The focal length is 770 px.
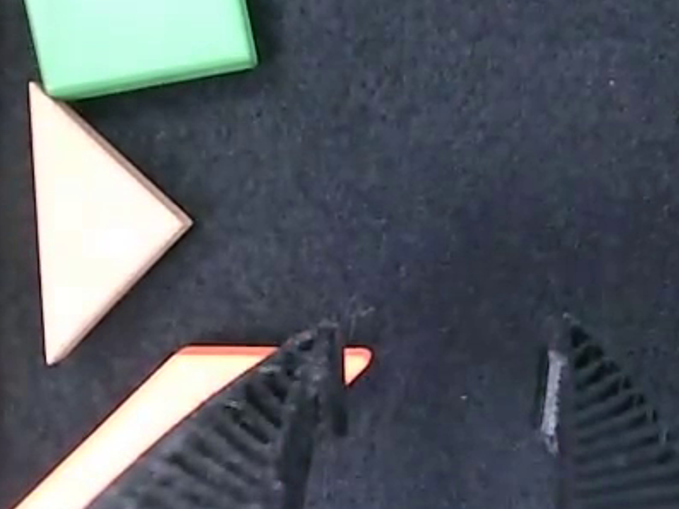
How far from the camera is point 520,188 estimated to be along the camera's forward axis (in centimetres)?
14.4

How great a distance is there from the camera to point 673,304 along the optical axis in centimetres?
14.6

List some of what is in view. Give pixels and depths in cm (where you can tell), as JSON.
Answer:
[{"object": "wood-coloured triangle", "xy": [94, 216], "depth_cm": 13.9}, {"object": "orange parallelogram", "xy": [122, 448]}]

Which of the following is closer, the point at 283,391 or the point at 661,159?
the point at 283,391

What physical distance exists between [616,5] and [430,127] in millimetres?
41

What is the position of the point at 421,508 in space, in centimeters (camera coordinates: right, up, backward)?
(1.6, -5.0, -15.1)

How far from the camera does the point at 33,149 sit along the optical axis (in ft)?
0.478

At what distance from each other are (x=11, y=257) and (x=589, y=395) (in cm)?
10.5

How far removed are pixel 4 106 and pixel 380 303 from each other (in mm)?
77

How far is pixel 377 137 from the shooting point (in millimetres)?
144

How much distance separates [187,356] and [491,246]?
6.0 centimetres

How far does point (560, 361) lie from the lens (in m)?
0.115

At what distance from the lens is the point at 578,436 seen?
0.100 meters

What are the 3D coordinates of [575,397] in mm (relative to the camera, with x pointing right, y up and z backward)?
(33, -20, -107)

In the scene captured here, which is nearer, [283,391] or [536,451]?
[283,391]

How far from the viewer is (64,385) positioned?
0.493ft

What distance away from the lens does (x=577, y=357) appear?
0.115m
